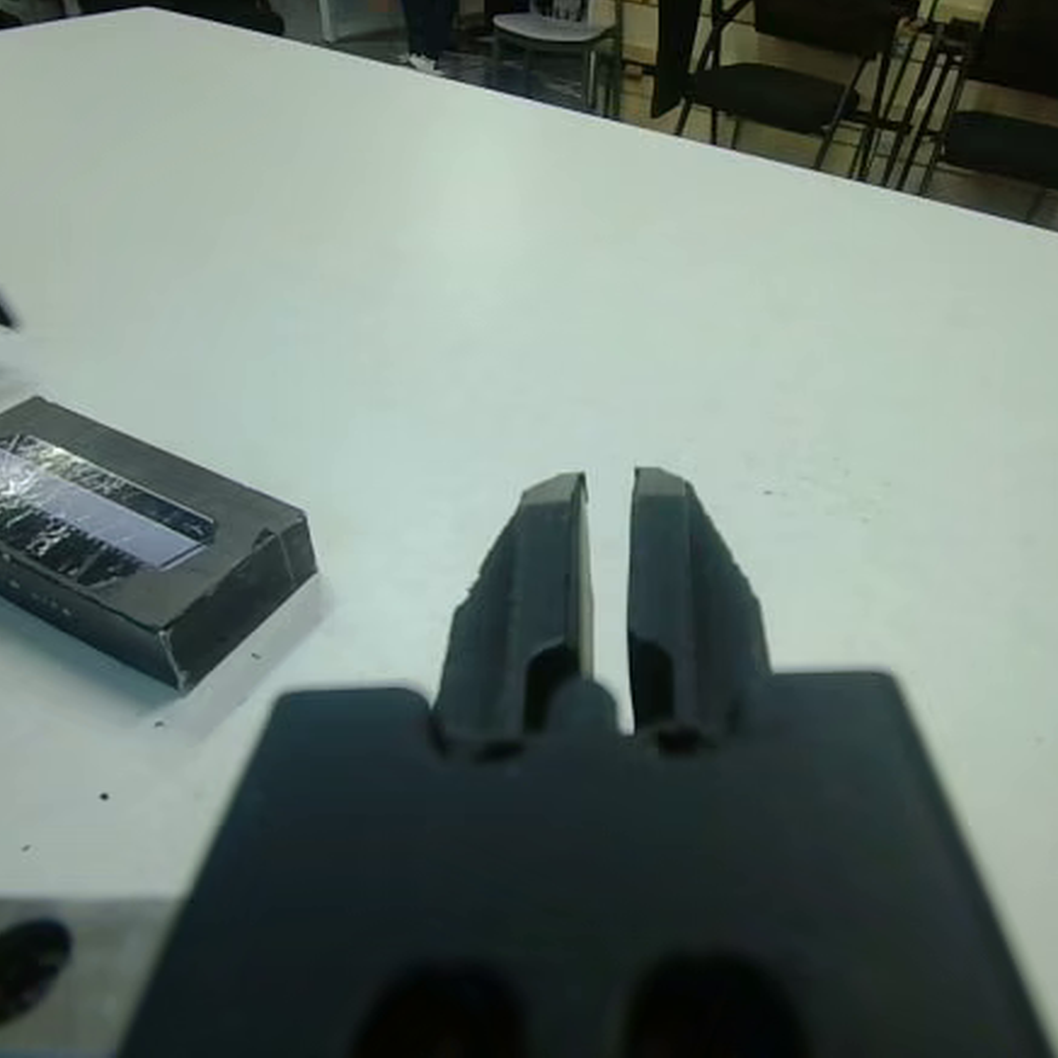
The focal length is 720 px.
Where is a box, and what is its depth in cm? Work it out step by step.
Position in the image: (148, 555)
Opposite edges: (49, 619), (138, 441)
Size in the image = sqrt((138 - 49)^2 + (619 - 441)^2) = 199 px
Actual size: about 6.1 cm
Depth = focal length * actual size / size in the image = 720 * 6.1 / 199 = 22.1 cm
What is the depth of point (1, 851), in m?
0.162
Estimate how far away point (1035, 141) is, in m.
1.997
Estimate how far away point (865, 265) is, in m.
0.462
